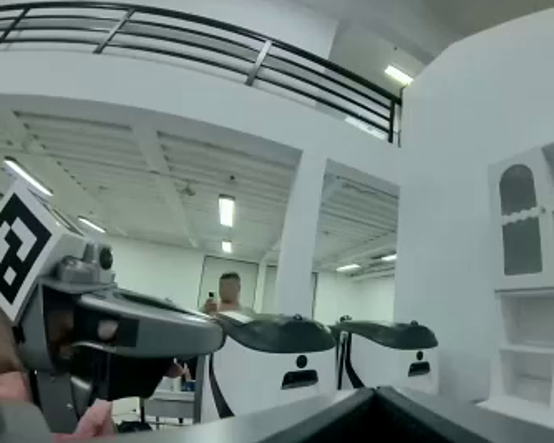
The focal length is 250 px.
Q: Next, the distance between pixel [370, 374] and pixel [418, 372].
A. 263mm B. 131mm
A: A. 263mm
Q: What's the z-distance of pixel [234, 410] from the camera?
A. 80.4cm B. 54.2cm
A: A. 80.4cm
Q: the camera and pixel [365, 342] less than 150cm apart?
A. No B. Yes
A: B. Yes
